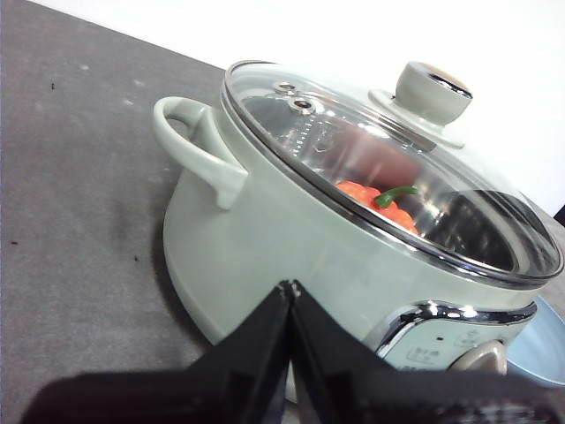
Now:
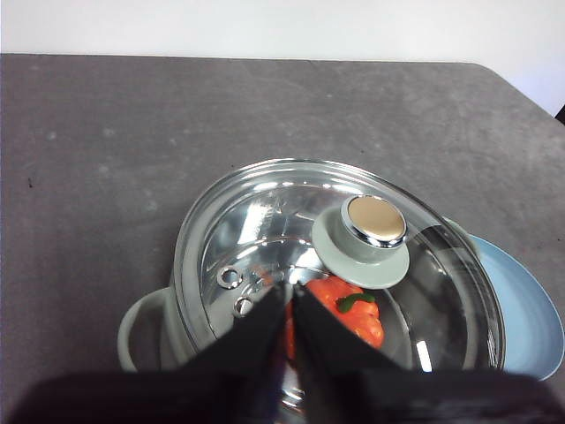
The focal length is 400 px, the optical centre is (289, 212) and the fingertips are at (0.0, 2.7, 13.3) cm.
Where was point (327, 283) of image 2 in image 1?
[362, 186]
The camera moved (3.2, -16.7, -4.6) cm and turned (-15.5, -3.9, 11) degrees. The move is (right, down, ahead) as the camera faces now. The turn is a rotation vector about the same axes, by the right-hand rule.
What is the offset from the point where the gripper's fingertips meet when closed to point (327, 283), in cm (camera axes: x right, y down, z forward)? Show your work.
In image 1: (362, 186)
Lens distortion: small
With the camera's turn undone = (362, 186) rotated by (15.5, 3.9, -11) degrees = (378, 54)
Parallax in y = 54 − 283 = -229 px
Pixels from centre = 54 − 212 = -158 px
Depth = (focal length × move down − pixels from centre × move ahead) / parallax = (400 × (-16.7) − (-158) × (-4.6)) / (-229) = (-6680 − 726.8) / (-229) = -7406.8 / (-229) = 32.3 cm
Right of the camera = (x − centre x) × depth / focal length = (327 − 289) × 32.3 / 400 = 3.1 cm
Down from the camera = (y − centre y) × depth / focal length = (283 − 212) × 32.3 / 400 = 5.7 cm
From the fingertips = (right, down, depth) − fingertips = (3.1, 5.7, 32.3) − (0.0, 2.7, 13.3) = (3.1, 3.0, 19.0) cm
Between the fingers? no
